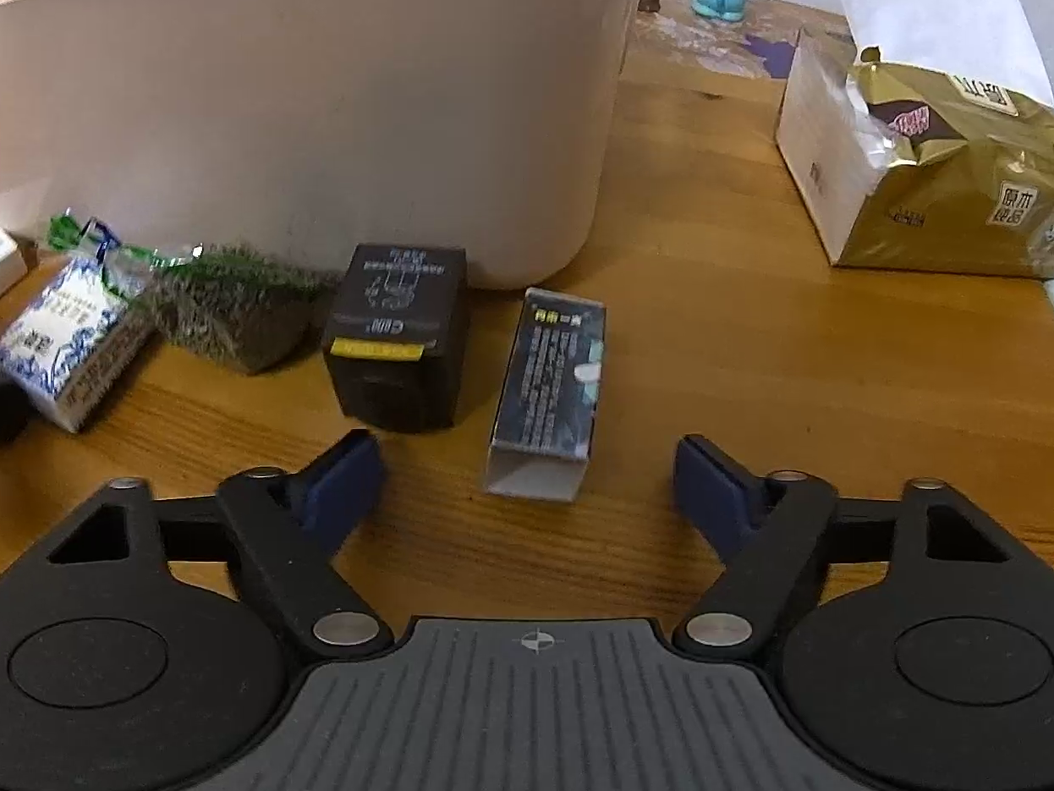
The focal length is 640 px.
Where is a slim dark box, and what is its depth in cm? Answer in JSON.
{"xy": [546, 393], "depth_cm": 15.4}
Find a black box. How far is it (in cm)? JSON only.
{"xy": [398, 338], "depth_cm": 15.3}
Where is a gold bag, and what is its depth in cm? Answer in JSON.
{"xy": [965, 178], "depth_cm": 18.9}
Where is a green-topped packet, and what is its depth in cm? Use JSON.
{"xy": [229, 309], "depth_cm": 15.9}
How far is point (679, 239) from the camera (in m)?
0.235
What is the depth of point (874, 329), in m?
0.205
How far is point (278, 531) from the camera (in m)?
0.077
